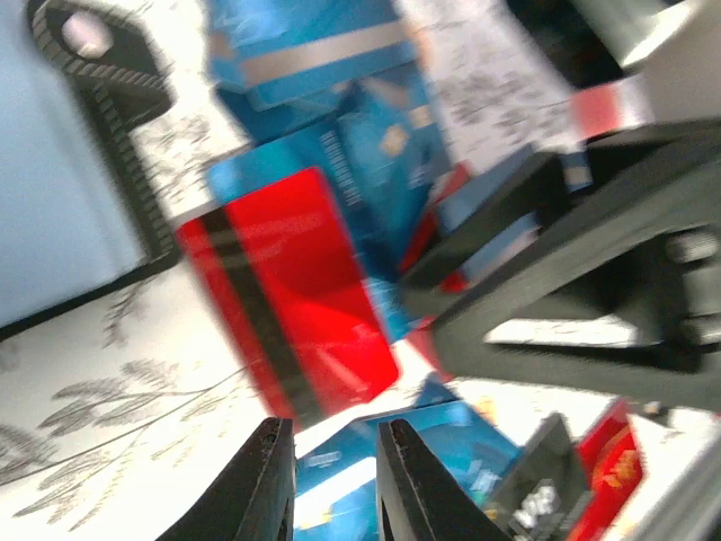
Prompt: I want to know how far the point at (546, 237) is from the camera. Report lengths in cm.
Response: About 12.8 centimetres

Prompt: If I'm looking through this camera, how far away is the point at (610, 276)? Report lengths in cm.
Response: About 16.9 centimetres

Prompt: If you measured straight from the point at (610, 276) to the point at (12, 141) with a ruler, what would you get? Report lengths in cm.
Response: About 18.2 centimetres

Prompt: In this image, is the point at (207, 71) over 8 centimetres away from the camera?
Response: Yes

